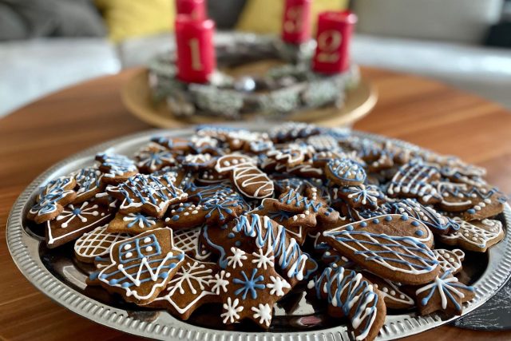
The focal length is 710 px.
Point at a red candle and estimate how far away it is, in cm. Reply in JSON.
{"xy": [195, 49], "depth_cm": 86.5}
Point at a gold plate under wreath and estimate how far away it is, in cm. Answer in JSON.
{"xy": [318, 116], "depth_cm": 85.2}
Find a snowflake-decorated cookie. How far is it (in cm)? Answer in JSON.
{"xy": [251, 287], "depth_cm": 49.0}
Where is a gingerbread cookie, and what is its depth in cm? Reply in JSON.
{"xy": [389, 247], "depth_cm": 50.8}
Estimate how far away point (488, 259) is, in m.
0.535
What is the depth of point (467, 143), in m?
0.810
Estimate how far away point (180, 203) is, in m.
0.555
